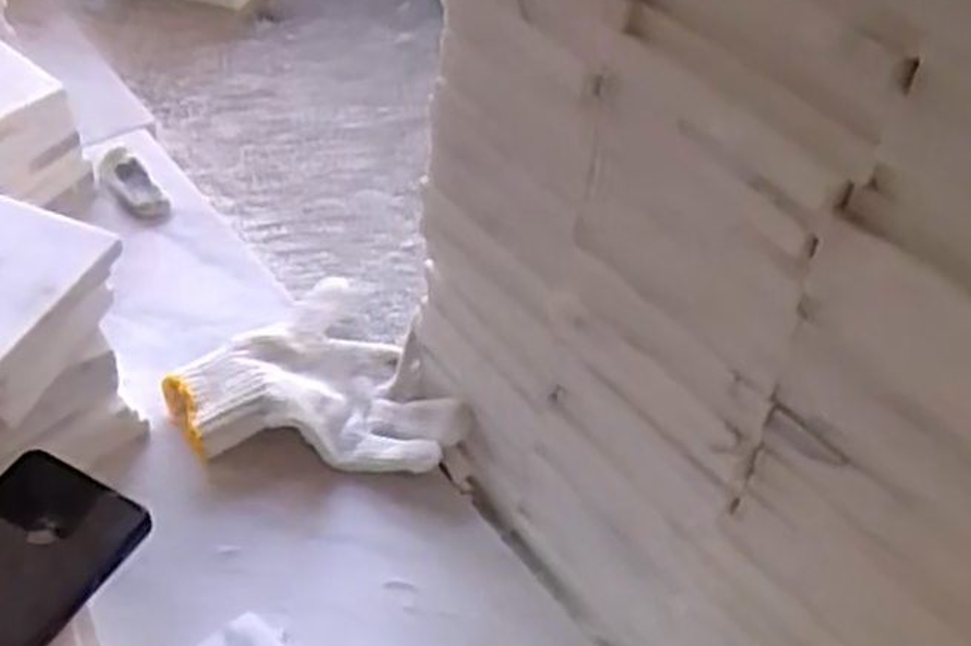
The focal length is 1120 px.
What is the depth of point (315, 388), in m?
0.60
